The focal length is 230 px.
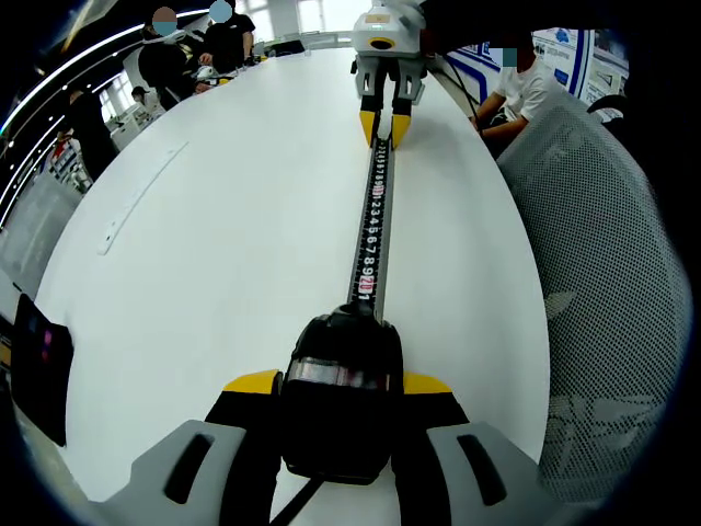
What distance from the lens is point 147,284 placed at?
0.190 metres

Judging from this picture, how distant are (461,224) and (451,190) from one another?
0.051m

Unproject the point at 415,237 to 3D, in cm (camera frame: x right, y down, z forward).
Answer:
(6.3, -2.8, 20.2)

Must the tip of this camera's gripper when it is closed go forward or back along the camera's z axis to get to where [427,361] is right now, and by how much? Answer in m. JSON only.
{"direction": "forward", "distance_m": 0.033}

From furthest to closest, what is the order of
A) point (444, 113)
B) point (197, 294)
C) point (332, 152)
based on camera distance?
point (444, 113) → point (332, 152) → point (197, 294)

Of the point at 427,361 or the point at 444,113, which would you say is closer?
the point at 427,361

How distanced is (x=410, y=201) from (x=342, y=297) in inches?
4.89

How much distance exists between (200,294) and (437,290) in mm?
206

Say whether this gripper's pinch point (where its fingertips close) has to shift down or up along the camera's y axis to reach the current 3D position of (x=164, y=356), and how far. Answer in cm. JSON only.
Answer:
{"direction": "down", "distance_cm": 2.2}

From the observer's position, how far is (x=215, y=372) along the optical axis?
14.7 cm

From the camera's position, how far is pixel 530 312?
158mm

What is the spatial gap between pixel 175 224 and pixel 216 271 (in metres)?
0.118

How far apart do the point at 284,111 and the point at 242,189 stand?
257mm

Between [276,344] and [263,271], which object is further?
[263,271]

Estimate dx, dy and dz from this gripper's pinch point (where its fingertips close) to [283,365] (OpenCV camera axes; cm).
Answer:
(-4.8, 1.1, 3.6)

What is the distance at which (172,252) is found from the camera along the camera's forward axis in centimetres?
20.9

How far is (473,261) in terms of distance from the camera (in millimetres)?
187

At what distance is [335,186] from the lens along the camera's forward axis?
0.240 m

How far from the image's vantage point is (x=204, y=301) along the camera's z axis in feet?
0.584

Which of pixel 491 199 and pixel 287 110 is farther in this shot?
pixel 287 110

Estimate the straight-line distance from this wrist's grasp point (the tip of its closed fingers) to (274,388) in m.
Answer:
0.045

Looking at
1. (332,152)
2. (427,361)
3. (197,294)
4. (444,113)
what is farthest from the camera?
(444,113)

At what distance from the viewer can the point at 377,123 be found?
10.28 inches

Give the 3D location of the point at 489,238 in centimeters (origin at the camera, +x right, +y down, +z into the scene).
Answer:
(14.3, -3.0, 19.9)

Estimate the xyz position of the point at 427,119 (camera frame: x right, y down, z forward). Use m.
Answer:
(0.145, -0.262, 0.332)

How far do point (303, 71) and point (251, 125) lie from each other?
52.2 cm

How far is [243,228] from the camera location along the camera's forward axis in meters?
0.218
